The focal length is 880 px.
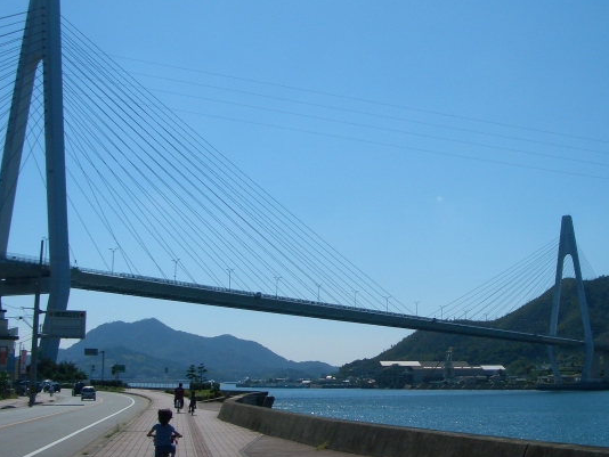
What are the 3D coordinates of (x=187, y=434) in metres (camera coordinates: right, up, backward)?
(-3.14, -5.58, -24.18)

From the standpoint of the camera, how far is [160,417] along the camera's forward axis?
41.4 feet

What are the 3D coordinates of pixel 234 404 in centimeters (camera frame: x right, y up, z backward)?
(-256, -646, -3275)

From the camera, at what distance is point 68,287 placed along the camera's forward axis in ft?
180

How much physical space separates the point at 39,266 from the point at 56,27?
56.9ft

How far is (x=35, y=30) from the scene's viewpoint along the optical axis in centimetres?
4918

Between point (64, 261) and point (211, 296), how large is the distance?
16.7 meters

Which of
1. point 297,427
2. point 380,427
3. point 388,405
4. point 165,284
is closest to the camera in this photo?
point 380,427

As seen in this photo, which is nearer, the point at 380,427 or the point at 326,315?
the point at 380,427

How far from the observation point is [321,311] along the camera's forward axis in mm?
71582

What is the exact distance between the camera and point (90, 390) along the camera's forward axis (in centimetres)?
6131

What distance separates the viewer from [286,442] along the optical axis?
2012 cm

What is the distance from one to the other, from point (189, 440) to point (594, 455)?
44.8 ft

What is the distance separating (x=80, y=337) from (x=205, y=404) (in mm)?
9472

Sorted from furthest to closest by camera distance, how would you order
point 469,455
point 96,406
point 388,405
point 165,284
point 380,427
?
1. point 388,405
2. point 165,284
3. point 96,406
4. point 380,427
5. point 469,455

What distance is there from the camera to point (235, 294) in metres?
67.0

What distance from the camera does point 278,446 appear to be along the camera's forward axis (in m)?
19.1

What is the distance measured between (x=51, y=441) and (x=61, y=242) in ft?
96.2

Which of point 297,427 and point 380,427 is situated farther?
point 297,427

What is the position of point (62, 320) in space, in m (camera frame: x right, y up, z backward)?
(-14.72, -5.63, -54.94)

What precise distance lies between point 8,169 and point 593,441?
1322 inches

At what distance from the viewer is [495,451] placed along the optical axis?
11.6 meters

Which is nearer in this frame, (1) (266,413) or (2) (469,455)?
(2) (469,455)
